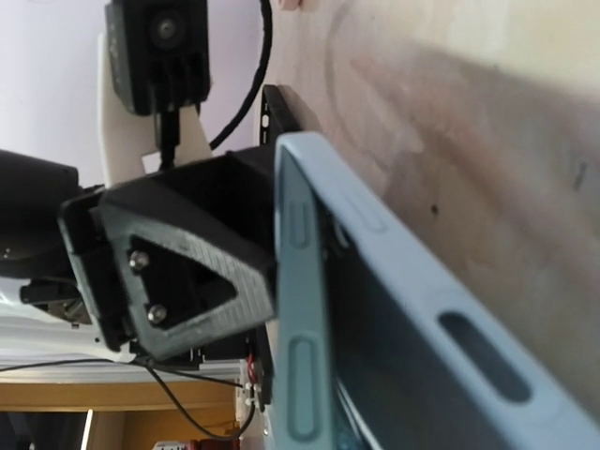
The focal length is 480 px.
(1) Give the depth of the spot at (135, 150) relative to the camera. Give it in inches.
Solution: 7.8 inches.
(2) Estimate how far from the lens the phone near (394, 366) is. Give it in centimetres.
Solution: 8.0 centimetres.
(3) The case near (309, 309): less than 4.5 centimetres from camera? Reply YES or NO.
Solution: NO.
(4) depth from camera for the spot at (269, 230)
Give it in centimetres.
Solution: 18.8 centimetres.
